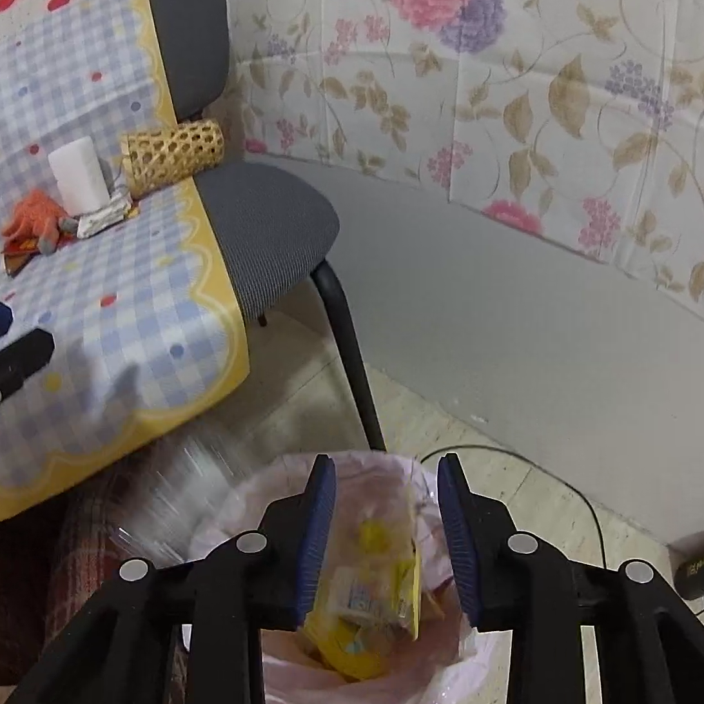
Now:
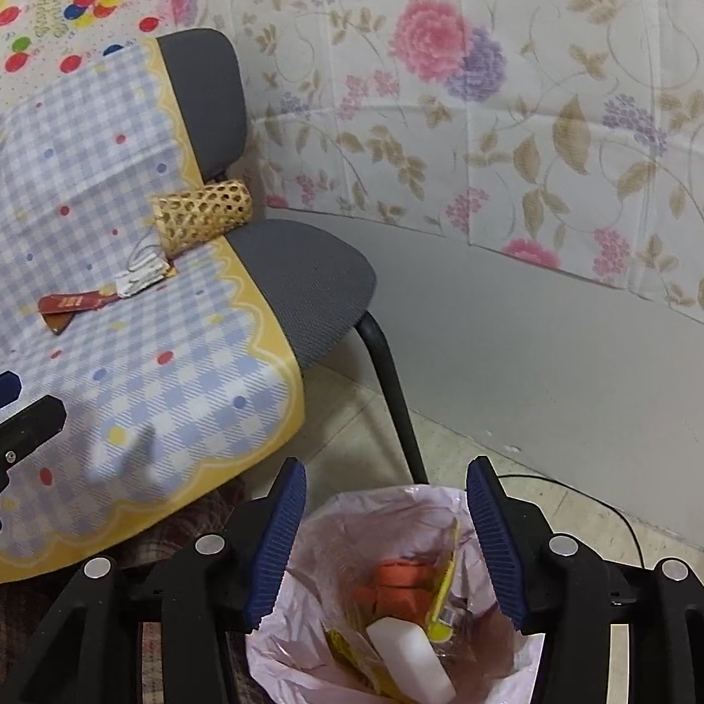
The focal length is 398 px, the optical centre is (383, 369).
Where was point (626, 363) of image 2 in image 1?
[605, 343]
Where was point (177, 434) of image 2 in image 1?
[112, 382]
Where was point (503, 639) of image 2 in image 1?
[451, 622]
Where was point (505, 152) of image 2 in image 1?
[495, 107]
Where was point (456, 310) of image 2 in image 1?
[430, 269]
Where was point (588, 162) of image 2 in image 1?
[585, 127]
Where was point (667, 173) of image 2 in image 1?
[670, 148]
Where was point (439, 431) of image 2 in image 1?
[404, 393]
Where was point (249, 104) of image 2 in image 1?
[234, 46]
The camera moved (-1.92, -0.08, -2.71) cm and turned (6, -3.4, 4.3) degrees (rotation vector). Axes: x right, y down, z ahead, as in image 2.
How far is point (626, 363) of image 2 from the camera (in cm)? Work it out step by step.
Match in image 1: (605, 343)
Lens distortion: too large to triangulate
Depth: about 44.8 cm
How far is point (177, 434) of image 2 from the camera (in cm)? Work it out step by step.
Match in image 1: (112, 382)
Lens distortion: too large to triangulate
Depth: about 25.9 cm
